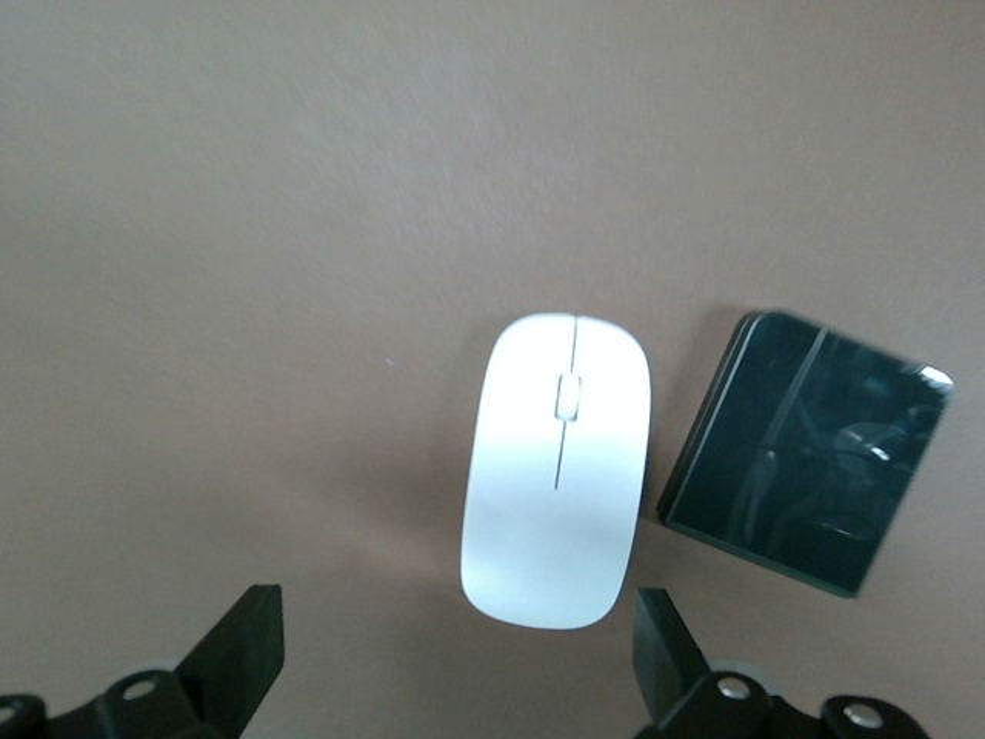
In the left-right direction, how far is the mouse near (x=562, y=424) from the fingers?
right by 3.2 cm
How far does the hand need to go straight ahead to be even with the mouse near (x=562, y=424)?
about 3.8 cm
